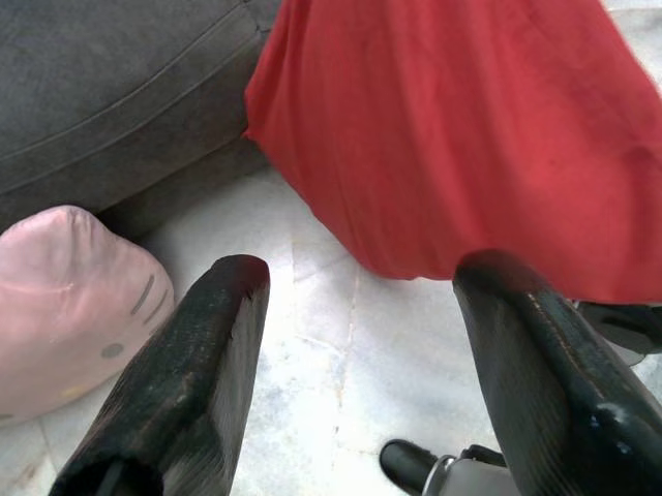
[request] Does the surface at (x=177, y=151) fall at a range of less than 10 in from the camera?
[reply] No.
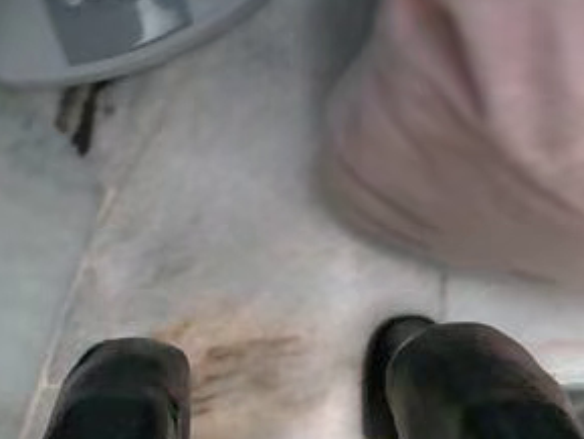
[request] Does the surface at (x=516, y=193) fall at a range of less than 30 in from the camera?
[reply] Yes.
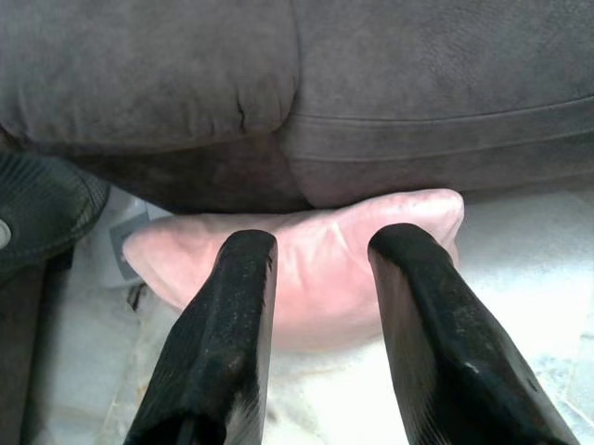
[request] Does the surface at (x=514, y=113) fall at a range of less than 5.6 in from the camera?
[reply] No.
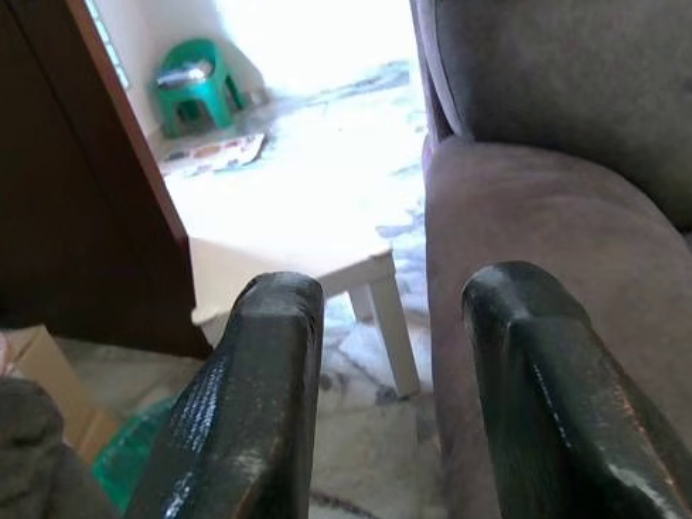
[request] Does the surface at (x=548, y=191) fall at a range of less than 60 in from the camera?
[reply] Yes.
